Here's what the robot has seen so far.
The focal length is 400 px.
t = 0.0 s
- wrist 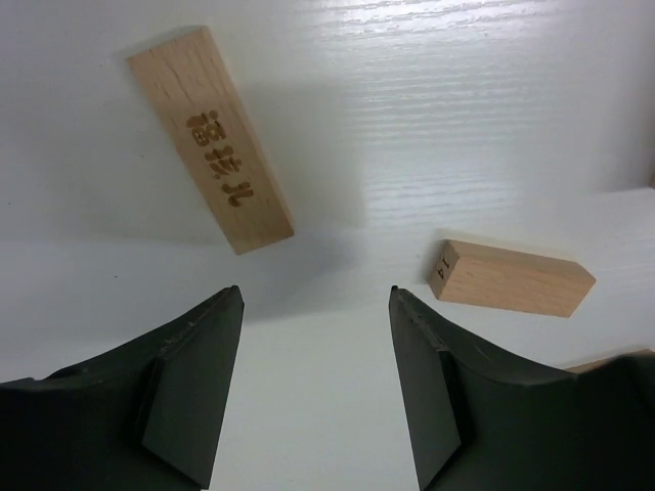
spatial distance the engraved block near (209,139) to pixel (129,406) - 90 millimetres
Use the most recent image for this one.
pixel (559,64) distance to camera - 145 millimetres
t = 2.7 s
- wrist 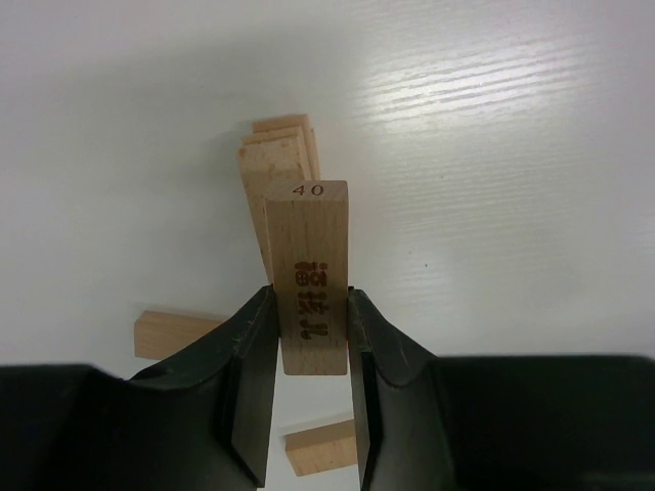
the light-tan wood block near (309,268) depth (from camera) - 129 millimetres
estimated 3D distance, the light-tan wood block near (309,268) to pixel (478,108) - 131 millimetres
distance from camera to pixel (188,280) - 235 millimetres
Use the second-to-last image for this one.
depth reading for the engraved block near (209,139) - 132 millimetres
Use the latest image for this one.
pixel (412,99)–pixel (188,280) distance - 159 millimetres
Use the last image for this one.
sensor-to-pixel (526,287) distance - 233 millimetres
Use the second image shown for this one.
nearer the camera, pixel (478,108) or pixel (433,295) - pixel (478,108)
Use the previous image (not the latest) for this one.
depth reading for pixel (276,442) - 247 millimetres
